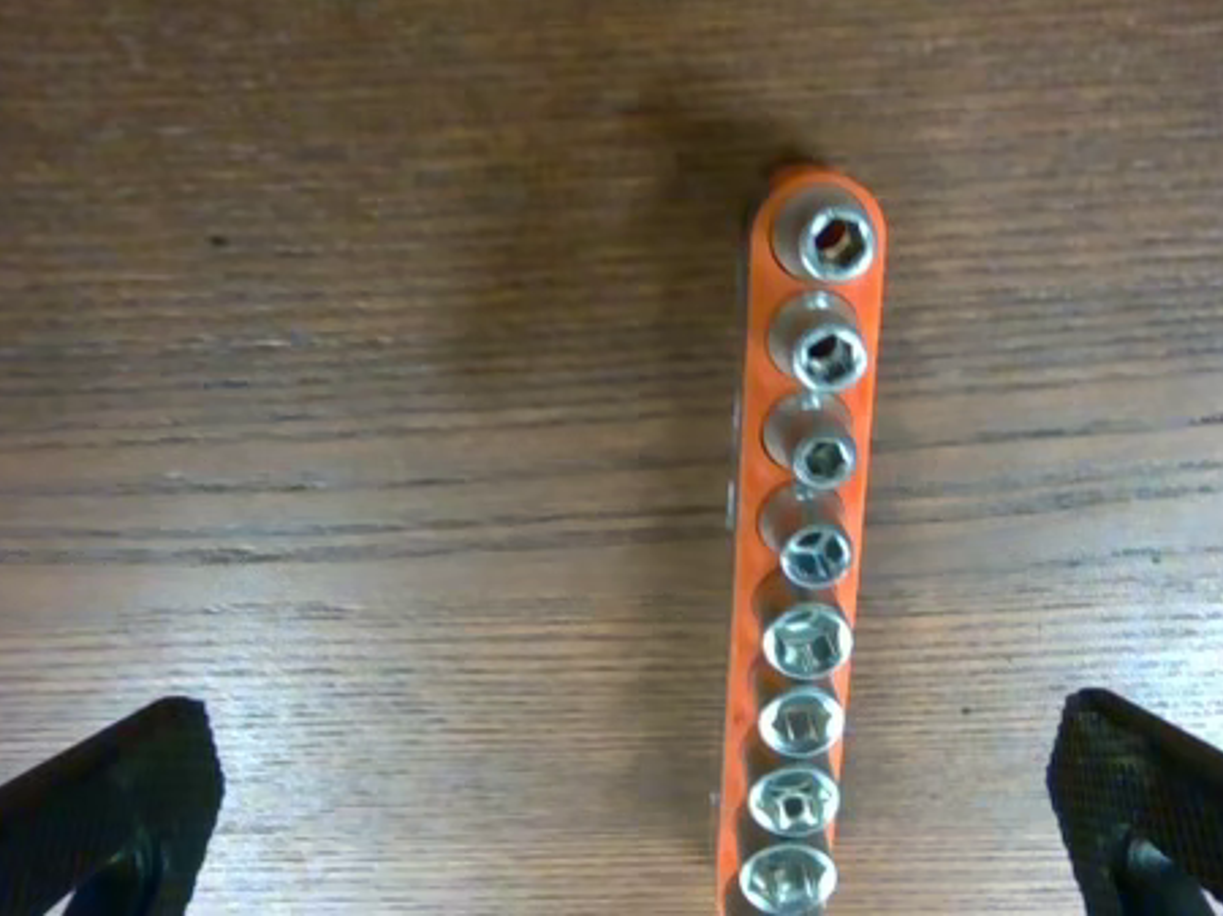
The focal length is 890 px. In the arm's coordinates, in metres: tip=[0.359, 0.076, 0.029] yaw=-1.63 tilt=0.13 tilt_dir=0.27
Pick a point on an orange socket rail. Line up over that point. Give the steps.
Orange socket rail: at (816, 237)
Where the gripper would land: (646, 565)
Offset right in the image ≈ 0.020 m
Offset up in the image ≈ 0.050 m
Image right, in the arm's axes = (cos(yaw), sin(yaw)) = (cos(-1.63), sin(-1.63)) = (-0.059, -0.998)
Image up, in the arm's axes = (-sin(yaw), cos(yaw)) = (0.998, -0.059)
Move = offset right * image right + offset up * image up = 0.020 * (-0.059, -0.998) + 0.050 * (0.998, -0.059) = (0.049, -0.023) m
Target = tip + move = (0.359, 0.076) + (0.049, -0.023) = (0.408, 0.053) m
Distance to move = sqrt(0.049^2 + (-0.023)^2) = 0.054 m
Lined up to begin with (within 0.02 m)? 0.054 >= 0.02, so no
